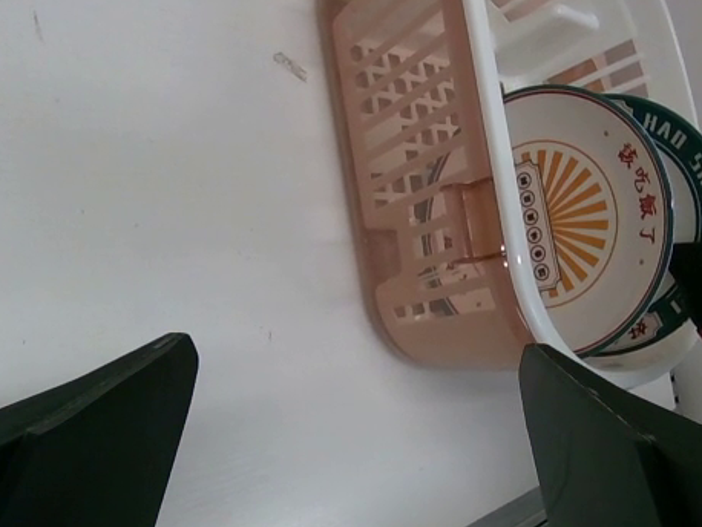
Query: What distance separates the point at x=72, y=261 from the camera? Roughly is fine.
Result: 34 centimeters
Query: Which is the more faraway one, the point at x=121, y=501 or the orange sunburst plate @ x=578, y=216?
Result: The orange sunburst plate @ x=578, y=216
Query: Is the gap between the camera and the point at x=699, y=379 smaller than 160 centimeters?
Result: Yes
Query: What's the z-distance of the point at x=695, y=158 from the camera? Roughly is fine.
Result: 39 centimeters
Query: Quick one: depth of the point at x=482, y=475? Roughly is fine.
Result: 51 centimeters
